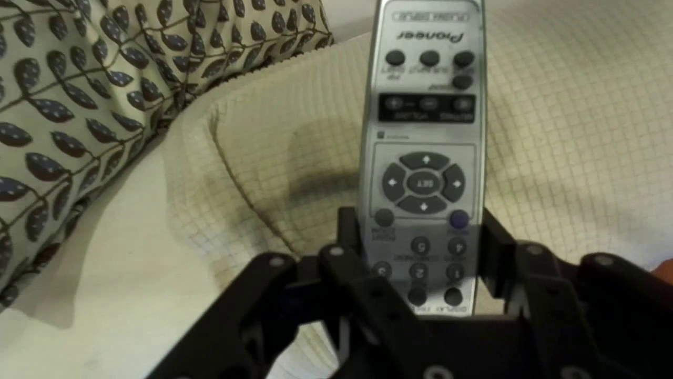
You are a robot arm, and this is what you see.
Prompt: Can you tell how far the slim silver-grey plastic remote control @ (x=423, y=157) is from the camera (cm)?
Response: 14.1

Prompt: how far away is the cream cloth-covered armrest @ (x=568, y=148) from the camera in this shot
Use cm.
Response: 21.5

Prompt: Give me the range from the camera to the spot at pixel (x=250, y=19). Use cm.
Response: 32.2

